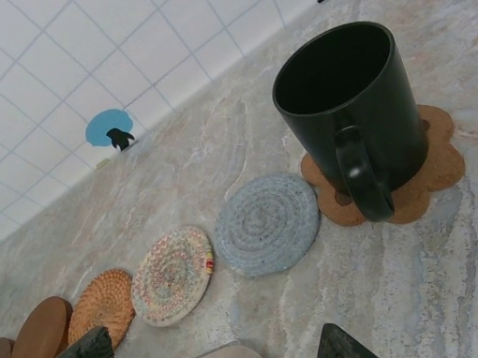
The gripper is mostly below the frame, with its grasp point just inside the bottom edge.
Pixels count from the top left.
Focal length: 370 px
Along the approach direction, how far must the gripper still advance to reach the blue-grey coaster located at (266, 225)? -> About 21.9 centimeters along the axis.
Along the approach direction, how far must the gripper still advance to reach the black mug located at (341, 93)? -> About 22.0 centimeters along the axis.
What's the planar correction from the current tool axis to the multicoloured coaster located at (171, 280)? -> It's 4.1 centimeters left and 14.9 centimeters down.
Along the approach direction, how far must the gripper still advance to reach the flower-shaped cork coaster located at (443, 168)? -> About 17.5 centimeters along the axis.
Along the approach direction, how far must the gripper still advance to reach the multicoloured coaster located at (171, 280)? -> About 22.8 centimeters along the axis.
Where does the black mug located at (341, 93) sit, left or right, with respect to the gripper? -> I'd say right.
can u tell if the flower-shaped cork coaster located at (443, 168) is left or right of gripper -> That's right.
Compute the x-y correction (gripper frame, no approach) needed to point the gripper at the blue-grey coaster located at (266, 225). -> Move 4.8 centimeters right and 8.2 centimeters down.
